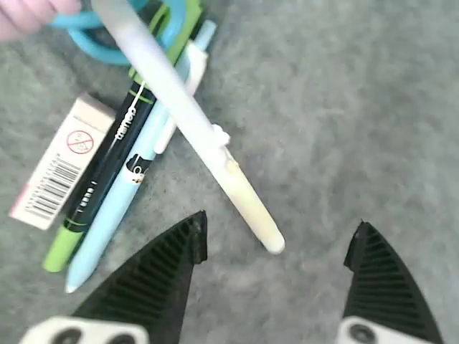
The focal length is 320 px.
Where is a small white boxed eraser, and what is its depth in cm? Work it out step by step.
Position in the image: (61, 161)
Opposite edges: (27, 223), (99, 103)
Span in pixels = √((99 - 27)² + (223 - 103)²) = 140 px
True span ≈ 5.8 cm
Depth = focal length × true span / span in pixels = 320 × 5.8 / 140 = 13.3 cm
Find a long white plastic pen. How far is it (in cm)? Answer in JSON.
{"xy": [187, 122], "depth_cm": 13.1}
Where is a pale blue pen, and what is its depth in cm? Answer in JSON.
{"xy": [125, 204], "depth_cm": 14.9}
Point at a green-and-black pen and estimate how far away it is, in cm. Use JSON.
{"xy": [108, 180], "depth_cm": 14.4}
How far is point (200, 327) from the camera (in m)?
0.190
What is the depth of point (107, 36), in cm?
13.3
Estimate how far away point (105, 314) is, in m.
0.079
